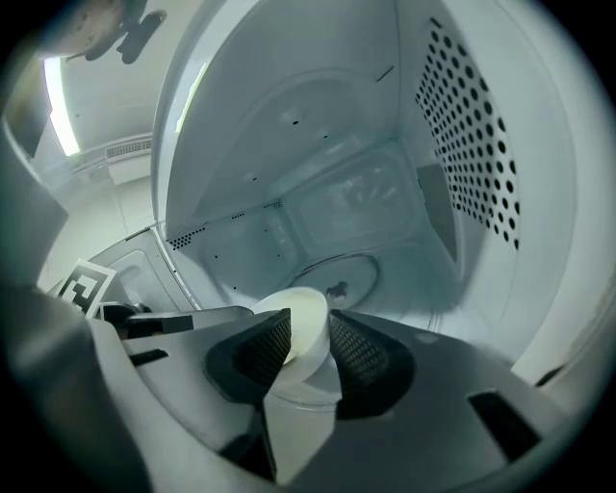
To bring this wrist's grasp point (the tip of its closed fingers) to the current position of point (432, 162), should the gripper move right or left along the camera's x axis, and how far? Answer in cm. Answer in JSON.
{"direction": "right", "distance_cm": 9.2}

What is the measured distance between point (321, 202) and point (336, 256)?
121mm

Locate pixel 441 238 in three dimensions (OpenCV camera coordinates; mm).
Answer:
(126, -5, 111)

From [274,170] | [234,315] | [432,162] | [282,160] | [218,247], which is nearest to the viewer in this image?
[432,162]

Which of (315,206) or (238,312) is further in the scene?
(315,206)

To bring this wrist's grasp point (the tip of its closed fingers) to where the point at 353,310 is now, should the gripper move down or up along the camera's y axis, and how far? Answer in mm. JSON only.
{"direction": "down", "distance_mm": 24}

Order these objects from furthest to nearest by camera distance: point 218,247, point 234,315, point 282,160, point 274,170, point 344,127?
1. point 218,247
2. point 274,170
3. point 282,160
4. point 344,127
5. point 234,315

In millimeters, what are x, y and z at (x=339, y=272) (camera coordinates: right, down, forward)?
(51, 50, 246)

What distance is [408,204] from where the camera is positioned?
0.709 ft

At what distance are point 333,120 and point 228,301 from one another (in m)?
0.28

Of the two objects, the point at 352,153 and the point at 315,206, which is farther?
the point at 315,206

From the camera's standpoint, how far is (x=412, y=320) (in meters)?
0.10

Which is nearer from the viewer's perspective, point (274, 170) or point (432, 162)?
point (432, 162)

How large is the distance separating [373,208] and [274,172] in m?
0.18

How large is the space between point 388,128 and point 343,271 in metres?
0.22

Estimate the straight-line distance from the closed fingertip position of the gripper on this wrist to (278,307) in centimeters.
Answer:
3.9

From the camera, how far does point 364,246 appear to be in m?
0.29

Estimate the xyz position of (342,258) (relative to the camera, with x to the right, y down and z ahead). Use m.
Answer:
(0.066, 0.032, 0.290)

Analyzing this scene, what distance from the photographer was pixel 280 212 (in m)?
0.34

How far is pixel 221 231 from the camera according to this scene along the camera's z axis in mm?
227

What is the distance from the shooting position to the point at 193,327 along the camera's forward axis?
82mm

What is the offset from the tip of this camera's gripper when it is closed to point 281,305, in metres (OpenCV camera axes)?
(-0.021, 0.009, 0.029)

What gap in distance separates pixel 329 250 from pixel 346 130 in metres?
0.24

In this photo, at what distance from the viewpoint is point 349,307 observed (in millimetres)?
160

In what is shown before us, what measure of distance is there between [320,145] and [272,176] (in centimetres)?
8.7

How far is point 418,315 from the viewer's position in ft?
0.34

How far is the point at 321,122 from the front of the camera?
114 millimetres
